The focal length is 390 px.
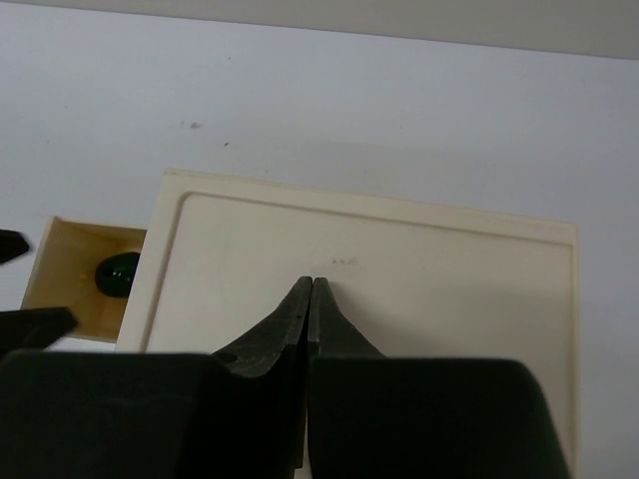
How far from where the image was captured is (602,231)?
0.402m

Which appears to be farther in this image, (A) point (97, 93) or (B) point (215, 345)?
(A) point (97, 93)

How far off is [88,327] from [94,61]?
346 millimetres

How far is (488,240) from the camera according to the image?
0.156 meters

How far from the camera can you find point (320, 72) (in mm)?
454

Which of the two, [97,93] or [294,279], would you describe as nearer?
[294,279]

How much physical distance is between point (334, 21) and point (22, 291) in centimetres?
44.5

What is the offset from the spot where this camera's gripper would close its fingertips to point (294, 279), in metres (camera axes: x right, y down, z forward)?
(-0.008, -0.002, 0.005)

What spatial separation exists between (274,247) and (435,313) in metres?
0.068

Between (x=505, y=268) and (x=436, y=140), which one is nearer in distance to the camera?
(x=505, y=268)

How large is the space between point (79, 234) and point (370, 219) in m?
0.215

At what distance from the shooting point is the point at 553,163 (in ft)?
1.385

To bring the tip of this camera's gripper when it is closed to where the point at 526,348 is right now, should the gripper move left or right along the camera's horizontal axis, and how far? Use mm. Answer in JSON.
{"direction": "right", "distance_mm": 80}

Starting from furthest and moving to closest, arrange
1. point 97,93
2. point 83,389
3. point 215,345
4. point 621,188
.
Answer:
1. point 97,93
2. point 621,188
3. point 215,345
4. point 83,389

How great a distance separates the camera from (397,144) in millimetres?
430

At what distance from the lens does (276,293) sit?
15.2 cm

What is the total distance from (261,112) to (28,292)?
29.1cm

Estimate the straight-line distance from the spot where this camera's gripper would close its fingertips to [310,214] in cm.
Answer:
3.0

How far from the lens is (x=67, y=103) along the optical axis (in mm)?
446

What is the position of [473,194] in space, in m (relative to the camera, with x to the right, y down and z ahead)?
(0.154, -0.045, 0.414)

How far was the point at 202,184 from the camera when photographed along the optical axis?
0.529 feet

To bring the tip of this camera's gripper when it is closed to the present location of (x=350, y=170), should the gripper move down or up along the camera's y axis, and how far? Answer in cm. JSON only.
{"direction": "up", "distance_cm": 9.1}

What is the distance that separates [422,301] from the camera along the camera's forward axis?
0.151 meters

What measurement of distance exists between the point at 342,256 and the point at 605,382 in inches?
13.90

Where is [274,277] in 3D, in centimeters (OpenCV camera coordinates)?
(-2.1, 1.6, 15.4)

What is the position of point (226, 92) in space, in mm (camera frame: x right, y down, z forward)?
(-117, -166, 448)

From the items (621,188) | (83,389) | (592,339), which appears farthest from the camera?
(621,188)
